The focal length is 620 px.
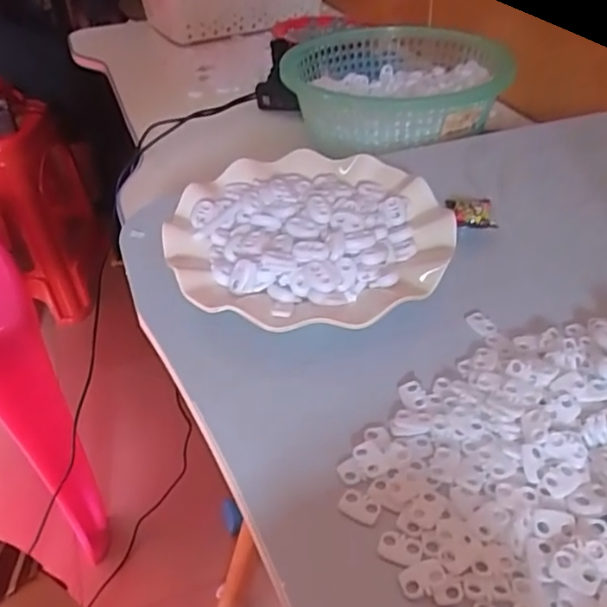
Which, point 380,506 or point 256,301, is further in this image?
point 256,301

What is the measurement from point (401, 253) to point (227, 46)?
0.82 metres

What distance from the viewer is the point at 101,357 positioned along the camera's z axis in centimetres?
154.4

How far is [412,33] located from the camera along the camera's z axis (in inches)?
27.21

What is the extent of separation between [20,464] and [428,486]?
71.9cm

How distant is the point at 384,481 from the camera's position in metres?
0.28

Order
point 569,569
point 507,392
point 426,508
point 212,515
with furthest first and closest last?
point 212,515 → point 507,392 → point 426,508 → point 569,569

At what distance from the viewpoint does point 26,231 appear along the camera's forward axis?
4.690ft

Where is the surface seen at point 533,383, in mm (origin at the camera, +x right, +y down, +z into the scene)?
(116, 40, 314)

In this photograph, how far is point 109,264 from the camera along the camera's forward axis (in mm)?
1713

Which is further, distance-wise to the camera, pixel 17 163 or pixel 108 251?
pixel 108 251

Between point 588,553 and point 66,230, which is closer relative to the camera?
point 588,553

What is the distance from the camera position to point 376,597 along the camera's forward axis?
25.2 cm

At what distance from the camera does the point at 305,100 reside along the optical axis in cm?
63.8

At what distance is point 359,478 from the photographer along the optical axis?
28.6cm

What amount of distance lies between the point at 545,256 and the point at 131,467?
1399 millimetres

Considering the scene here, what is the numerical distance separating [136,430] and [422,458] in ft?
4.62

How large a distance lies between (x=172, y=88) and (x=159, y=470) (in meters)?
1.04

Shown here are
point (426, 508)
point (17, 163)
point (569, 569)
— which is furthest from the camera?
point (17, 163)

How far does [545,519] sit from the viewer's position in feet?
0.86

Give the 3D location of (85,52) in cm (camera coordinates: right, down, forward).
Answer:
(-36.1, -41.6, 103.2)

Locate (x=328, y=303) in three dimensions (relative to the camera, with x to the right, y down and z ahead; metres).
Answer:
(0.014, 0.000, 0.352)

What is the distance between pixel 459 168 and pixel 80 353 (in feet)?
4.19
